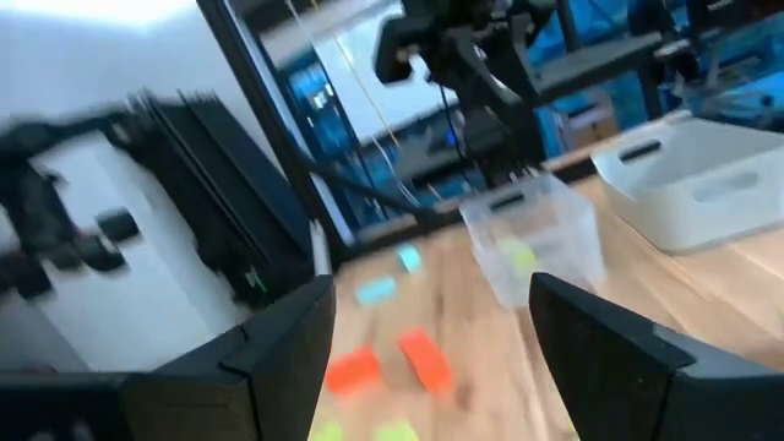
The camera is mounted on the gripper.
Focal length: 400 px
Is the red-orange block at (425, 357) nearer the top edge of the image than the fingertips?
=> No.
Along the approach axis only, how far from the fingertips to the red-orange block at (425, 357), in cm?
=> Approximately 23 cm.
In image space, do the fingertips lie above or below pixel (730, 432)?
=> Above.
